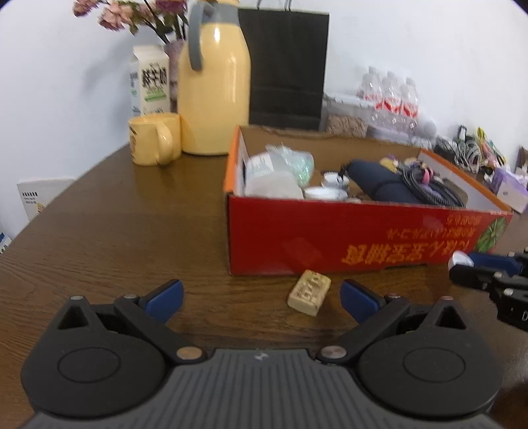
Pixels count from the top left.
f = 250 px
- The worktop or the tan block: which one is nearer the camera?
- the tan block
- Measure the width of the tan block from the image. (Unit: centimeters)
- Around 2 cm across.
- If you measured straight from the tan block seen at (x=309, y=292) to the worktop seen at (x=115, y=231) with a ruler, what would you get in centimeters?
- ~20 cm
